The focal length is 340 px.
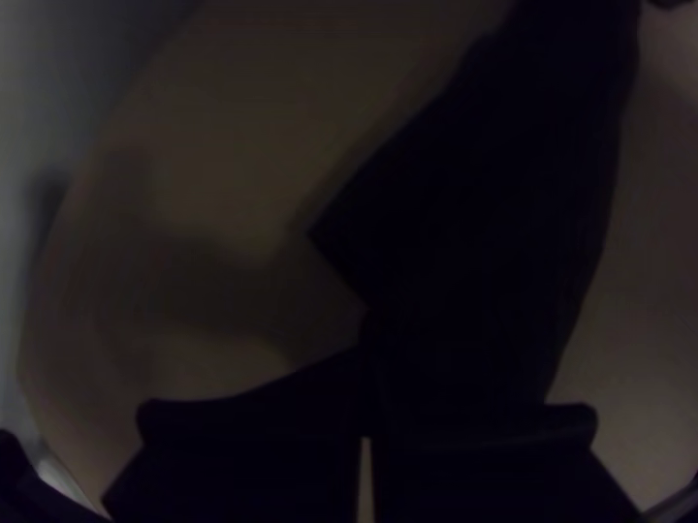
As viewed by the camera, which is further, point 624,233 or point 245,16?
point 245,16

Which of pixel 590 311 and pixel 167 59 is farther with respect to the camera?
pixel 167 59

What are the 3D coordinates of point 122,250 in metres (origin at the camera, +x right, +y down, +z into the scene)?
(-0.163, -0.009, 0.200)

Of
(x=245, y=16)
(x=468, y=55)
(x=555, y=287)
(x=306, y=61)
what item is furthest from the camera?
(x=245, y=16)

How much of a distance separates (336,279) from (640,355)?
0.164m

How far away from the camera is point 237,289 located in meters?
0.172

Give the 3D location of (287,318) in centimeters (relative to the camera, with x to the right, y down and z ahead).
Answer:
(-3.1, 2.8, 16.3)

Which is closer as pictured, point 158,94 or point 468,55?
point 468,55

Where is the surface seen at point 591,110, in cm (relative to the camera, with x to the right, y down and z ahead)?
(12.9, -8.2, 13.1)

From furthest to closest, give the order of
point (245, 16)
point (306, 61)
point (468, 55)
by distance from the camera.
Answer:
1. point (245, 16)
2. point (306, 61)
3. point (468, 55)

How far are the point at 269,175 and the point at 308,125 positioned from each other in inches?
1.45

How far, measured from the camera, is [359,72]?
0.590 feet

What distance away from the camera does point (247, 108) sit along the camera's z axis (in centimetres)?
19.4

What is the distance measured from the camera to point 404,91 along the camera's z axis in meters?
0.171

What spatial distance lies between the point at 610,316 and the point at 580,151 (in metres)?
0.083

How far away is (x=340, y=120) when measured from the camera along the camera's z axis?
0.176 m

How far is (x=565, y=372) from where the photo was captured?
0.125m

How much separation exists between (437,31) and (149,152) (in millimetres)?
220

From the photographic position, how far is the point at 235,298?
17.1cm

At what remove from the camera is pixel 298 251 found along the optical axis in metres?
0.167

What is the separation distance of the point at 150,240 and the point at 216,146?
75 mm

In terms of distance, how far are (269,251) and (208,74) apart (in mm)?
160

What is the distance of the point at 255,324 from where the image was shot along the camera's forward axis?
16.6cm
